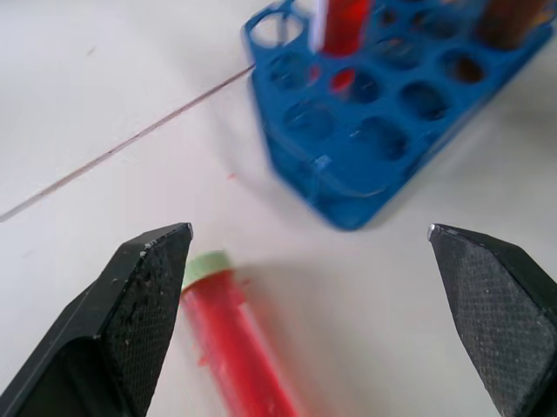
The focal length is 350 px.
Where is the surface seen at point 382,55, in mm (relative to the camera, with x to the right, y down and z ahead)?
(60, -90, 198)

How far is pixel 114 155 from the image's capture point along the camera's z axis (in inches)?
8.86

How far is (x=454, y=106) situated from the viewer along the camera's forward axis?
179 millimetres

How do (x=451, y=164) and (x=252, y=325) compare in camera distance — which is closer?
(x=252, y=325)

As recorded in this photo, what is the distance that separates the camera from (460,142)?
0.730ft

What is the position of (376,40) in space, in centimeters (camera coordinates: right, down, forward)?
(5.7, -10.0, 20.2)

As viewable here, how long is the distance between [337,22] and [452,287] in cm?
14.9

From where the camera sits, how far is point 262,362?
0.154 metres

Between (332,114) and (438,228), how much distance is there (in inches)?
4.07

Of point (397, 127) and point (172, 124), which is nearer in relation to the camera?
point (397, 127)

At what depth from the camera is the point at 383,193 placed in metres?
0.202

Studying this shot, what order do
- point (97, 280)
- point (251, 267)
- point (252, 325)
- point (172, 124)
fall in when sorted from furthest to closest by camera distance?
point (172, 124) > point (251, 267) > point (252, 325) > point (97, 280)

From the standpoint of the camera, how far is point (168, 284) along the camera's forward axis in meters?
0.083

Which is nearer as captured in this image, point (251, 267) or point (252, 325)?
point (252, 325)

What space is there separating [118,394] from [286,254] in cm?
13.5

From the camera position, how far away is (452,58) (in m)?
0.198

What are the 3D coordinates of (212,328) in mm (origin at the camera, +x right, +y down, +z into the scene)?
(-30, 54, 157)

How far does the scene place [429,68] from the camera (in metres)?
0.190

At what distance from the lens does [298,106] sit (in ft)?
0.604

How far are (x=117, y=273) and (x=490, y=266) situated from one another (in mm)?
77

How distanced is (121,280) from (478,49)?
0.222 m

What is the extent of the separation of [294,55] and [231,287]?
135 millimetres

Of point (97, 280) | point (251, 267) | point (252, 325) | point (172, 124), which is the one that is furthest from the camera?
point (172, 124)
